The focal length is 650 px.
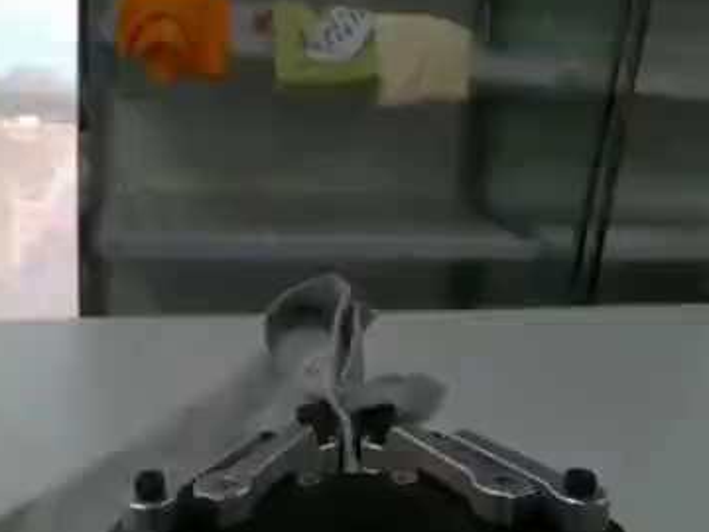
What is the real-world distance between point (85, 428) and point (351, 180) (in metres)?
1.267

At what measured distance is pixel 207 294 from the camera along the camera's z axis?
61.13 inches

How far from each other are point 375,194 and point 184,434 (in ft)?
4.210

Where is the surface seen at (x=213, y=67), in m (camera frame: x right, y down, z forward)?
(-0.237, -0.332, 1.070)

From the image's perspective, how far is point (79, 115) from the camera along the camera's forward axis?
951 mm

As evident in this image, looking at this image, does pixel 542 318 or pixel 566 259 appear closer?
pixel 542 318

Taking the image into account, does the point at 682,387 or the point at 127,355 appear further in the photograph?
the point at 682,387

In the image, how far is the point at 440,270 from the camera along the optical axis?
173.8 centimetres

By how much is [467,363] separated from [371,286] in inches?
42.85

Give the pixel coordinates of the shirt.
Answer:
(322,335)

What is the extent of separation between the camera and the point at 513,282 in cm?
158.2

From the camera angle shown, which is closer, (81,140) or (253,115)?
(81,140)

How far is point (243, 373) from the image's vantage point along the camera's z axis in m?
0.517

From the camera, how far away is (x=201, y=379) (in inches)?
20.25

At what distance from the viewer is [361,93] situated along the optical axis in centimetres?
118.8

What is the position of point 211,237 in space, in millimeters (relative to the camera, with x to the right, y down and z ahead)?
(-262, -52, 1170)

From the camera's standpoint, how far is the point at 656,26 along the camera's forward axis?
1.813m

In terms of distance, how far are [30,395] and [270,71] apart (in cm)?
88.8
